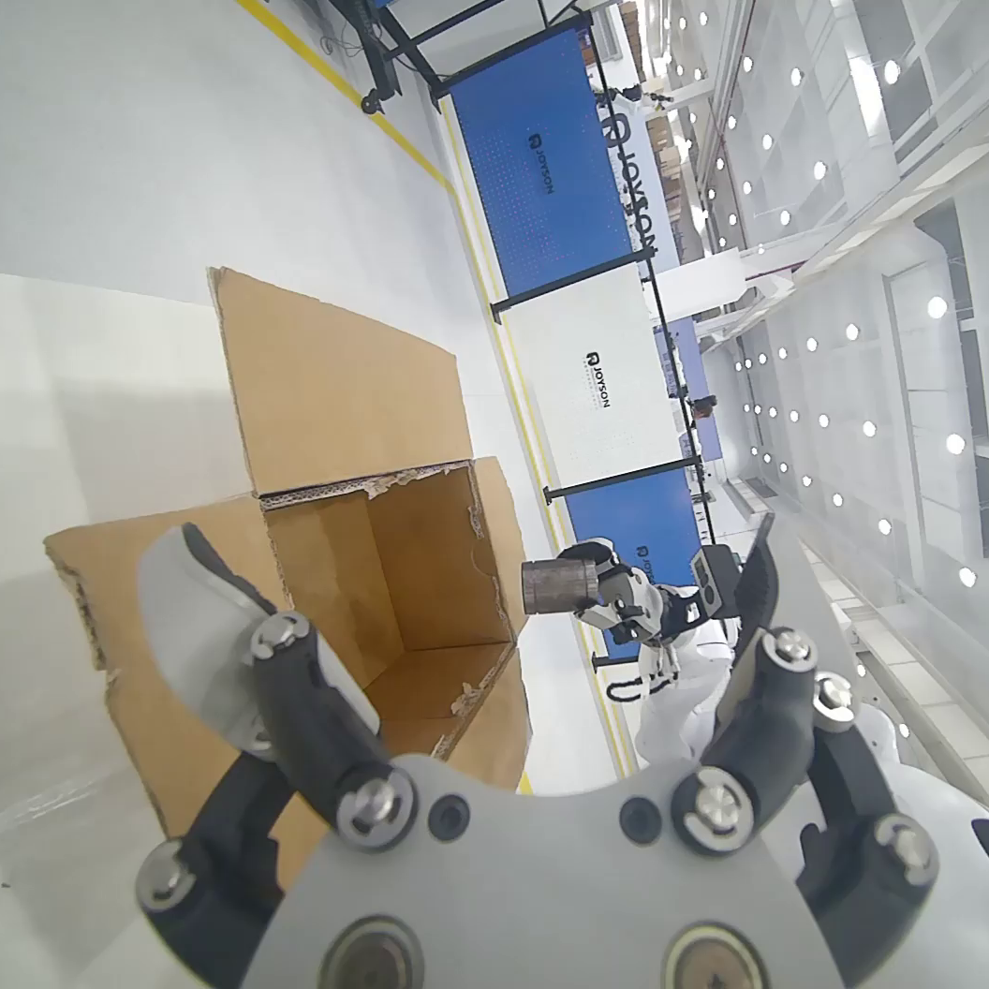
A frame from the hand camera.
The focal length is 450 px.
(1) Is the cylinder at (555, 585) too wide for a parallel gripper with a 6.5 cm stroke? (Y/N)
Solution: N
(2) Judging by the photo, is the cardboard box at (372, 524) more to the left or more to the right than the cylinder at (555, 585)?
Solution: left
